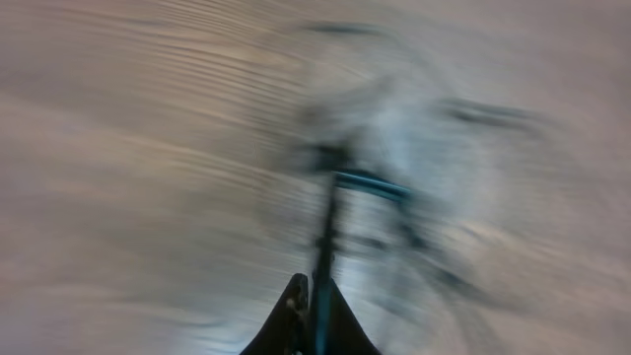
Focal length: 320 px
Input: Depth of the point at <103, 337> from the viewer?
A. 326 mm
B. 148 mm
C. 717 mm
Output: A. 326 mm
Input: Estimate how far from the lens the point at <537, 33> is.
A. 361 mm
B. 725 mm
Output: A. 361 mm
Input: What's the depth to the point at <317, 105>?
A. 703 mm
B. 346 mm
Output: B. 346 mm
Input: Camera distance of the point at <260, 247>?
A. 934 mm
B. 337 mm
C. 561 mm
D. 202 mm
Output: B. 337 mm
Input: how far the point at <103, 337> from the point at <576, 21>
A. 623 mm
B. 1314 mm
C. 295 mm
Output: A. 623 mm
